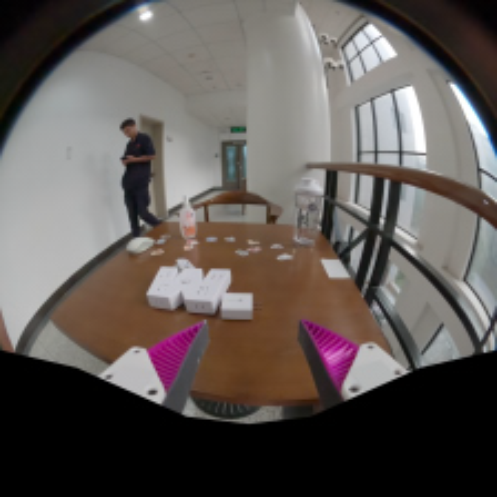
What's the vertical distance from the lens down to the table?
about 23.5 cm
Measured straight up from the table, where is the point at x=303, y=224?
about 8.0 cm
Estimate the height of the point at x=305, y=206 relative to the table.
about 13.3 cm
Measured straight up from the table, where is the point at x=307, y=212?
about 11.7 cm
